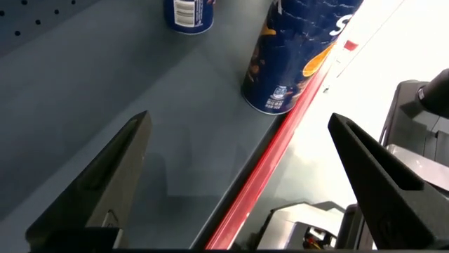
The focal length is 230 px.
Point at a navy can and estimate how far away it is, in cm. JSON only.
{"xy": [304, 24], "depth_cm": 17.1}
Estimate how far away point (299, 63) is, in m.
0.198
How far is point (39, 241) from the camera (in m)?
0.061
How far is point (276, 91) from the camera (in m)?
0.233
